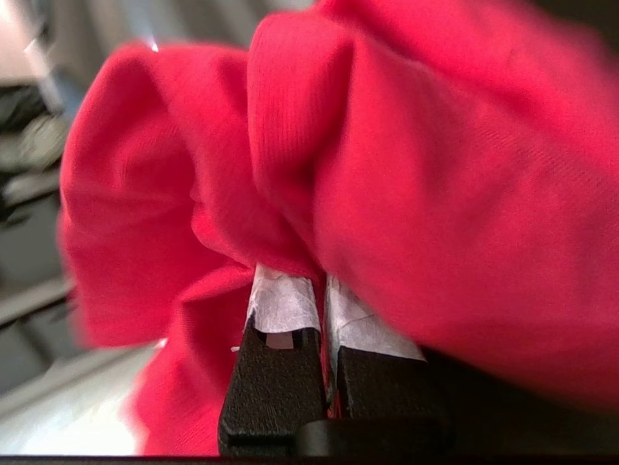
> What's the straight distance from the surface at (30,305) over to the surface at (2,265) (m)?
My estimate is 0.159 m.
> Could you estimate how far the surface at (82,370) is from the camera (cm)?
That's 157.3 cm.
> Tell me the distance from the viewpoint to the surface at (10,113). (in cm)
I'd say 99.6 cm.
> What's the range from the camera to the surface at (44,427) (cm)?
It's about 145.3 cm away.
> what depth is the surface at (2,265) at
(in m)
Its depth is about 1.245 m.
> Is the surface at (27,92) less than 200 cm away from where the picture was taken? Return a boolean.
True
